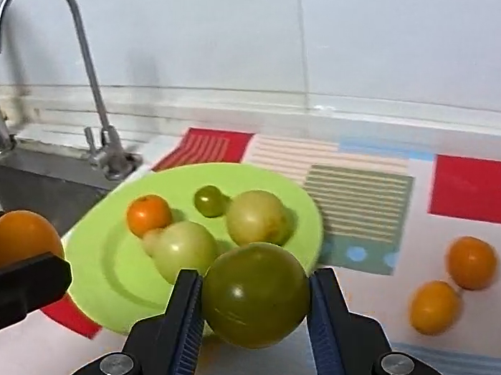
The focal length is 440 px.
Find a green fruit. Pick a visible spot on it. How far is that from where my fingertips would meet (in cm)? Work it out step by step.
Where the fingertips would meet: pixel (258, 284), depth ~ 12.9 cm
Green fruit: pixel (254, 291), depth ~ 10.5 cm
Forward = object depth - fingertip depth = 10.5 - 12.9 = -2.4 cm
Right of the fingertips ~ -0.1 cm
Down from the fingertips ~ -0.5 cm
Total distance = sqrt(forward**2 + right**2 + down**2) = sqrt((-2.4)**2 + (-0.1)**2 + (-0.5)**2) = 2.5 cm
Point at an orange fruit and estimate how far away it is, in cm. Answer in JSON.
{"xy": [473, 263], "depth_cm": 27.5}
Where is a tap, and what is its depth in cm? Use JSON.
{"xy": [107, 156], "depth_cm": 49.8}
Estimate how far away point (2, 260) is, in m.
0.142
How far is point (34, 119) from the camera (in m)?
0.680
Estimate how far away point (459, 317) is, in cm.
26.9
